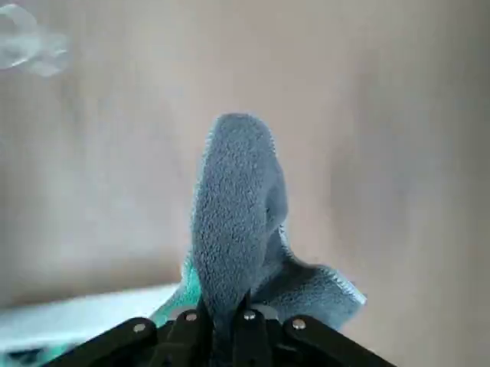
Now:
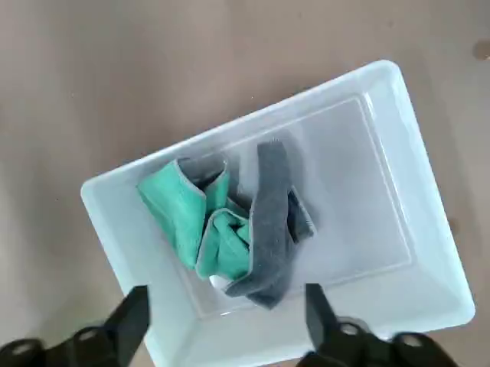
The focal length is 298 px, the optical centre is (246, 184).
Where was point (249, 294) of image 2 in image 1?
out of view
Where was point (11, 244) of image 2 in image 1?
out of view
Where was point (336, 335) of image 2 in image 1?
on the gripper
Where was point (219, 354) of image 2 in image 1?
out of view
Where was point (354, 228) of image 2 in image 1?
out of view
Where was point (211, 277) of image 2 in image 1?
out of view
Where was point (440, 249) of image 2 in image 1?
out of view
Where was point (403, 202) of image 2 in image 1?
out of view
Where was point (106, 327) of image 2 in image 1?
on the gripper
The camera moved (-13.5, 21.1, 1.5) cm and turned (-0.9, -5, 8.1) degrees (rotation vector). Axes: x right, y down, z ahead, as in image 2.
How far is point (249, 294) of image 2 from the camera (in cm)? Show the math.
Match in image 1: out of view, so can't triangulate
Depth ≈ 36.9 cm
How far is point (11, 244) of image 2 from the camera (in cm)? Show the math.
Match in image 1: out of view, so can't triangulate
Depth ≈ 46.0 cm
